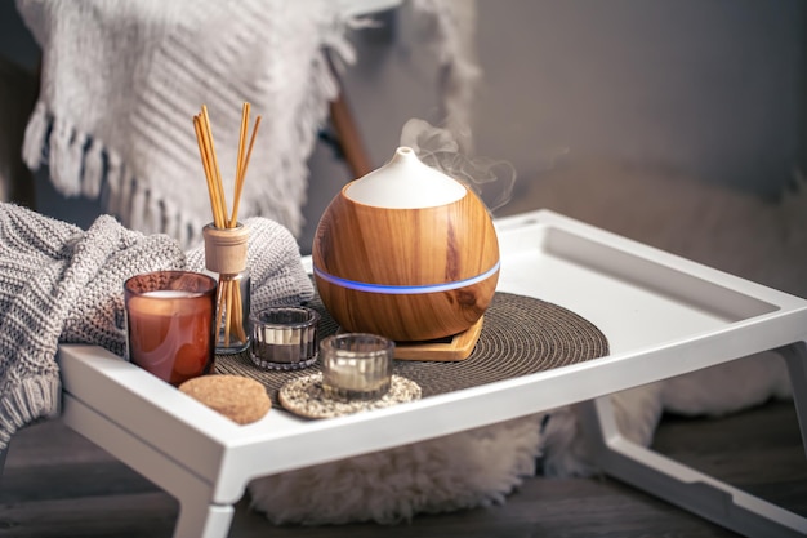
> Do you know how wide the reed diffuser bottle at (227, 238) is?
0.04 m
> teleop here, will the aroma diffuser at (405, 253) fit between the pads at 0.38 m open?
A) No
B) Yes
B)
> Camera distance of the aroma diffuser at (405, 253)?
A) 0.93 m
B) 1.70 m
B)
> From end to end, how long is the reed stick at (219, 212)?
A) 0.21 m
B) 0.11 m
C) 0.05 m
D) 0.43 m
A)
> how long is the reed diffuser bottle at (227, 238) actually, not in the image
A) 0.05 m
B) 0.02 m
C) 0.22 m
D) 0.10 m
C)
